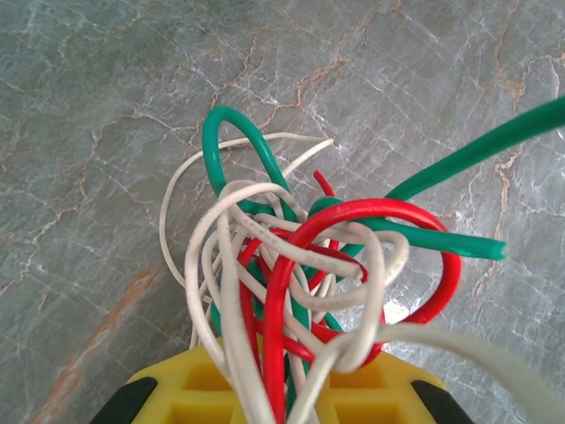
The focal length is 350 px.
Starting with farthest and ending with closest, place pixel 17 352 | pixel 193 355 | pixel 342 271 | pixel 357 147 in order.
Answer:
pixel 357 147
pixel 17 352
pixel 193 355
pixel 342 271

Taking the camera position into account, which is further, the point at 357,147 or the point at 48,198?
the point at 357,147

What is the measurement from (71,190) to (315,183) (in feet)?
0.27

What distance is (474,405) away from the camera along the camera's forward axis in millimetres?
131

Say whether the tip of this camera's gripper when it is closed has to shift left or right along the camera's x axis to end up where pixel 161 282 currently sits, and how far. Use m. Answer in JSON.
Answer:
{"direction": "left", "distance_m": 0.038}

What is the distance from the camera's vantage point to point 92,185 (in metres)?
0.11

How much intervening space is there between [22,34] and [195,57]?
0.06m

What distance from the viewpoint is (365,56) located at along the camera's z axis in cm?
14.9

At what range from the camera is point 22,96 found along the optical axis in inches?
4.27

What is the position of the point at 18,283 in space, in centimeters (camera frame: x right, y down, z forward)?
(-7.5, 2.0, 9.9)

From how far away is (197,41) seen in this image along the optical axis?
0.421ft

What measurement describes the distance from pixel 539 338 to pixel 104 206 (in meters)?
0.18

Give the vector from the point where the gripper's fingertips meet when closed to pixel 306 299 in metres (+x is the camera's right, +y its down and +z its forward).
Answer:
(0.003, -0.021, -0.037)

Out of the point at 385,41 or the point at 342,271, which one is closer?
the point at 342,271

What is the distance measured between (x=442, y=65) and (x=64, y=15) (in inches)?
6.11

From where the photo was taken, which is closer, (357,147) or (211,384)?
(211,384)

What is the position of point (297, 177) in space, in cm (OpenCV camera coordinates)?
(0.7, -1.3, 12.9)

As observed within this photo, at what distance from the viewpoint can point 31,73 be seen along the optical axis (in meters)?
0.11

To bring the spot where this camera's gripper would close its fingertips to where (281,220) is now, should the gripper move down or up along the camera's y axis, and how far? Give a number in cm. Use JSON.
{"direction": "up", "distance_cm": 3.3}

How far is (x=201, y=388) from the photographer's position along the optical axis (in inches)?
2.66

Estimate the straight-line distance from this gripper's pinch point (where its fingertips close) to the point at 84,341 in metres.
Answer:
0.06

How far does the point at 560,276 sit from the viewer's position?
15.5cm

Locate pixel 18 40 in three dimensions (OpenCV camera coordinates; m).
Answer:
(-0.084, -0.056, 0.111)

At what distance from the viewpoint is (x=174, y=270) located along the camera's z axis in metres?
0.11

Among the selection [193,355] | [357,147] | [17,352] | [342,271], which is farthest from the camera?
[357,147]

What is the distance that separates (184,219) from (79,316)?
0.04m

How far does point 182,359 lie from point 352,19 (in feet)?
0.49
